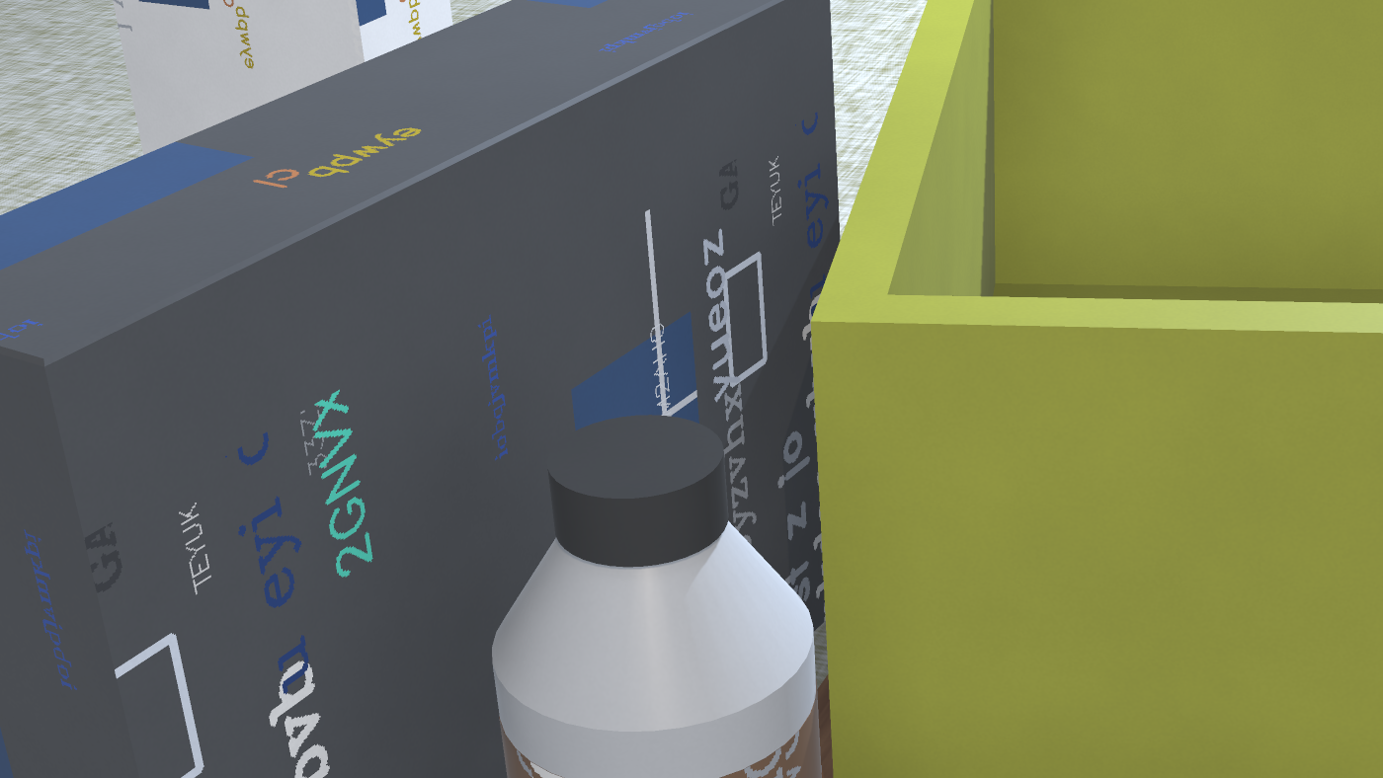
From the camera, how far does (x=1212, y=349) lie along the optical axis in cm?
37.9

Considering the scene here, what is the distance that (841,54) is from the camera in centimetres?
94.4

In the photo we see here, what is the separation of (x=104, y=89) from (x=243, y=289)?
690 millimetres

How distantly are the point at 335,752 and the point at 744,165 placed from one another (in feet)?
0.508

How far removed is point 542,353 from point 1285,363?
13.9 cm

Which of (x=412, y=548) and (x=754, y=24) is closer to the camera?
(x=412, y=548)

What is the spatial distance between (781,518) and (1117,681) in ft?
0.337

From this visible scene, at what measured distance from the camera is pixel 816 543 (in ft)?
1.664

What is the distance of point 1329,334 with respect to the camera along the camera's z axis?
1.225ft

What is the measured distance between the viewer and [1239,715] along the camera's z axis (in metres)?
0.413

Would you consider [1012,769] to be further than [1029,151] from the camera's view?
No

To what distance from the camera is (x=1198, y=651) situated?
408mm

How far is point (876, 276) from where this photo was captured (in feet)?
1.345

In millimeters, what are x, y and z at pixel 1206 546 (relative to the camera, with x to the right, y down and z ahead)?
(99, 30, 397)

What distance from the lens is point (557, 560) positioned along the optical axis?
35.4 cm

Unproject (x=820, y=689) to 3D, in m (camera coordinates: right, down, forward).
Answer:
(0.031, 0.072, 0.493)

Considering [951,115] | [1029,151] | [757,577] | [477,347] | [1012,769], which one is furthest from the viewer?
[1029,151]
